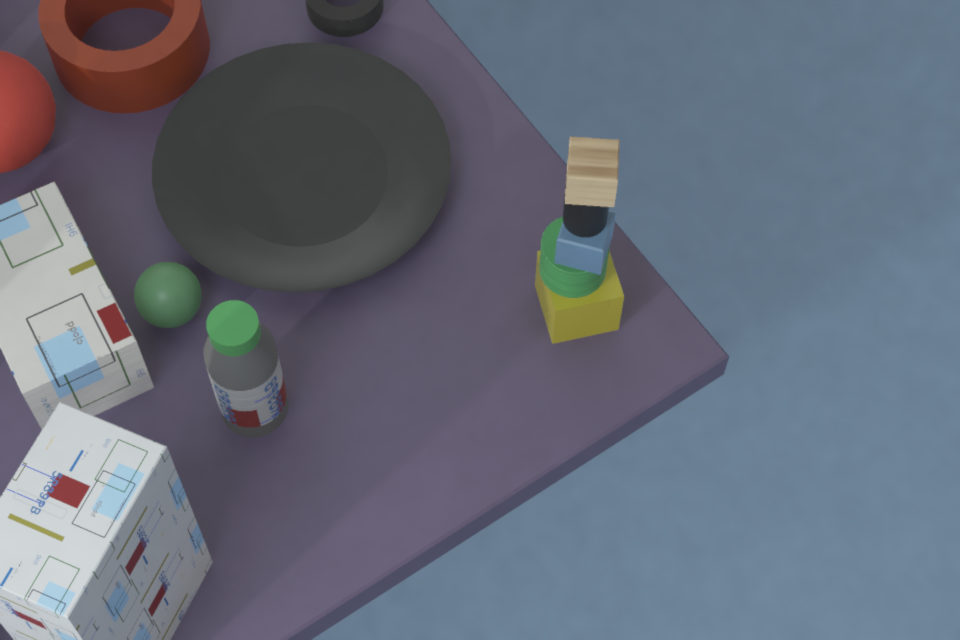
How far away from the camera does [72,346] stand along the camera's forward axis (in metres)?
0.989

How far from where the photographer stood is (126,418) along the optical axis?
1.039 metres

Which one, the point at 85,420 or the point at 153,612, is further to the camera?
the point at 153,612

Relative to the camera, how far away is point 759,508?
1776mm

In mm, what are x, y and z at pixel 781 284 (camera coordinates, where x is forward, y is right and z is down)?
(1908, 351, -41)

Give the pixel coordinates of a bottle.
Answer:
[244,370]

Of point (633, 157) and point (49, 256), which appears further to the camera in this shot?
point (633, 157)

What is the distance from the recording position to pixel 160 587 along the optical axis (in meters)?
0.917

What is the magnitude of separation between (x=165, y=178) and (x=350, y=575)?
0.305 m

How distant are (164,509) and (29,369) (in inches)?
6.46

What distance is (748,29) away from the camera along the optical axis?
2.084 metres

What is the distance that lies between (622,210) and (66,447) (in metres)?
1.194

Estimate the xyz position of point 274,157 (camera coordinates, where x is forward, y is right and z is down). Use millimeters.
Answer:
(1129, -141, -112)

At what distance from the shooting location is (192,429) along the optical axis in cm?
103.6

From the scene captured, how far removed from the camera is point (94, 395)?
3.343 feet

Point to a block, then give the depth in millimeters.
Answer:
(592,171), 924 millimeters

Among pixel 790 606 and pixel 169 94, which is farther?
pixel 790 606

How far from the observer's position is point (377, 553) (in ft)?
3.273

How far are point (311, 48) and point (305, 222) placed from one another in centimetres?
13.6
